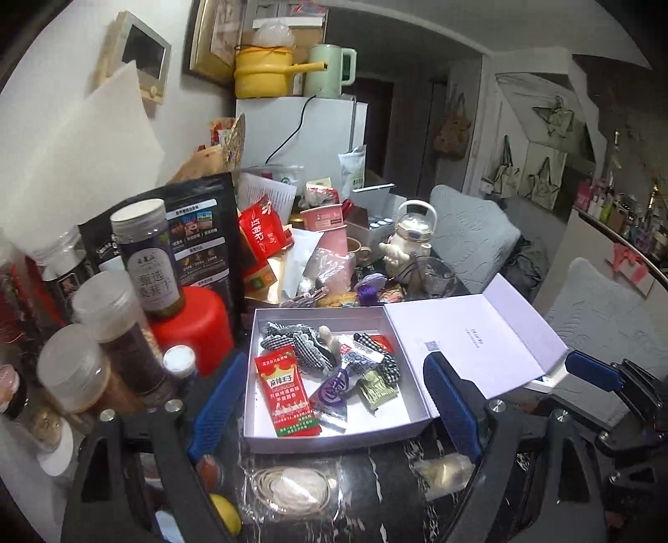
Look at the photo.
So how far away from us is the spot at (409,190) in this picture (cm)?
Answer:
Its depth is about 317.0 centimetres.
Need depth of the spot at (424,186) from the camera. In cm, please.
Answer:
Roughly 285.7 centimetres.
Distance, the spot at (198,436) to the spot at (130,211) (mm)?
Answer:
About 219 millimetres, straight-line.
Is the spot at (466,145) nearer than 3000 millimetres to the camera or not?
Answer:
Yes
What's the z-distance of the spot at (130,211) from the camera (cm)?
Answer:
Depth: 17.7 centimetres.
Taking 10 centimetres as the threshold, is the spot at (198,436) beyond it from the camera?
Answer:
No
